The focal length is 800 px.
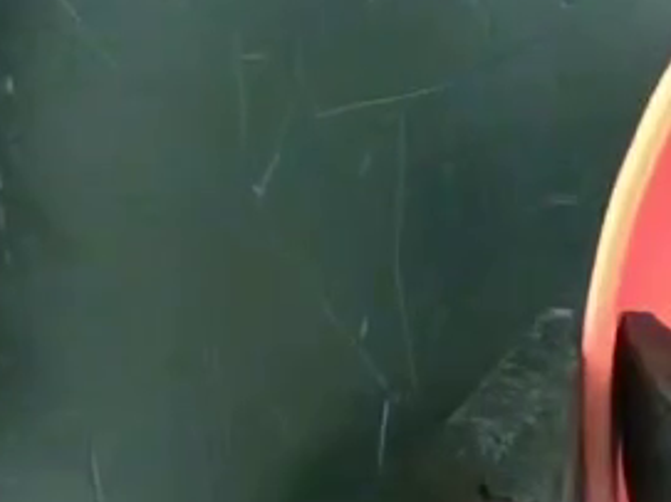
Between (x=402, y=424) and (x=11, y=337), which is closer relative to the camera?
(x=402, y=424)

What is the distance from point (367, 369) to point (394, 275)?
2.3 centimetres

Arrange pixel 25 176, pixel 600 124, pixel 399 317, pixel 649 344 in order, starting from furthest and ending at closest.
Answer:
pixel 25 176
pixel 399 317
pixel 600 124
pixel 649 344

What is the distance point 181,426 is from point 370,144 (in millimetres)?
82

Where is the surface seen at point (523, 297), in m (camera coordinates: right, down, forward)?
(0.040, 0.010, 0.166)

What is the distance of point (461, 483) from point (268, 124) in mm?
127

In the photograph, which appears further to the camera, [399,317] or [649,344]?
[399,317]

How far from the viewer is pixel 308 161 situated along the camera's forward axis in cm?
17.7

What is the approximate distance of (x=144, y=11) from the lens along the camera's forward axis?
183mm

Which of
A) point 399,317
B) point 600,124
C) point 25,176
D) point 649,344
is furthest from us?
point 25,176

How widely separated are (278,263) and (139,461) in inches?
2.45

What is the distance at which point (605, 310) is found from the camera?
0.096 meters

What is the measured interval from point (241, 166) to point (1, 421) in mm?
91

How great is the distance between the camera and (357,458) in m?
0.188

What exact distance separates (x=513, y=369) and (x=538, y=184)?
0.274 feet

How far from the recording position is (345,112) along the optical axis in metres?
0.172

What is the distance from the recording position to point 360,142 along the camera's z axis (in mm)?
172

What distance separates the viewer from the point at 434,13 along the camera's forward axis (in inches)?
6.31

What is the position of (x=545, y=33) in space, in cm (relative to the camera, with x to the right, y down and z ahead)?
(4.1, -4.3, 15.3)

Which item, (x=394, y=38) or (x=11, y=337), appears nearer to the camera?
(x=394, y=38)

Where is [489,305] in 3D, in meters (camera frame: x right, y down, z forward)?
(0.033, 0.012, 0.170)

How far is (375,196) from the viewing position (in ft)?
0.568

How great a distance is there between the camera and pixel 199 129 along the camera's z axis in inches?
7.25
